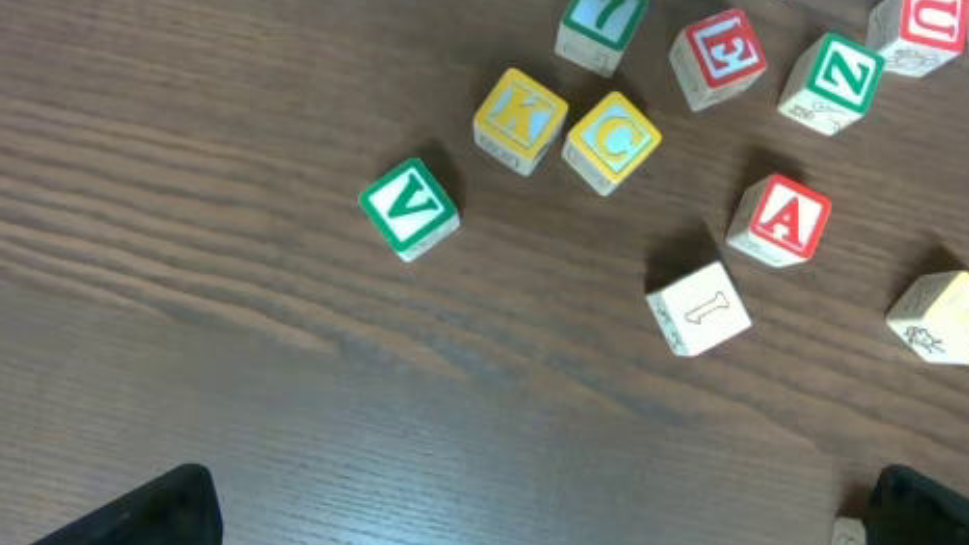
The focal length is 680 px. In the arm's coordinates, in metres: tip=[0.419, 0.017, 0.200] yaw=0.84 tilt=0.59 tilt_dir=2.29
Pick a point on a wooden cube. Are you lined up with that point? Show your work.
Wooden cube: pixel (951, 319)
Going straight down, the gripper lands at: (495, 405)
Gap right in the picture ≈ 0.192 m
Gap up in the picture ≈ 0.039 m
Picture right, in the arm's axes = (cos(yaw), sin(yaw)) = (cos(0.84), sin(0.84)) = (0.667, 0.745)
Picture up, in the arm's axes = (-sin(yaw), cos(yaw)) = (-0.745, 0.667)
Move = gap right × picture right + gap up × picture up = 0.192 × (0.667, 0.745) + 0.039 × (-0.745, 0.667) = (0.099, 0.169) m
Target = tip + move = (0.419, 0.017) + (0.099, 0.169) = (0.518, 0.186) m
Length of the move = √(0.099² + 0.169²) = 0.196 m
Lined up (within 0.02 m)? 0.196 ≥ 0.02, so no
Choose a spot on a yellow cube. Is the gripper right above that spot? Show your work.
Yellow cube: pixel (612, 140)
Going straight down, the gripper lands at: (495, 405)
Gap right in the picture ≈ 0.046 m
Gap up in the picture ≈ 0.111 m
Picture right, in the arm's axes = (cos(yaw), sin(yaw)) = (cos(0.84), sin(0.84)) = (0.667, 0.745)
Picture up, in the arm's axes = (-sin(yaw), cos(yaw)) = (-0.745, 0.667)
Move = gap right × picture right + gap up × picture up = 0.046 × (0.667, 0.745) + 0.111 × (-0.745, 0.667) = (-0.052, 0.108) m
Target = tip + move = (0.419, 0.017) + (-0.052, 0.108) = (0.367, 0.125) m
Length of the move = √((-0.052)² + 0.108²) = 0.120 m
Lined up (within 0.02 m)? 0.120 ≥ 0.02, so no
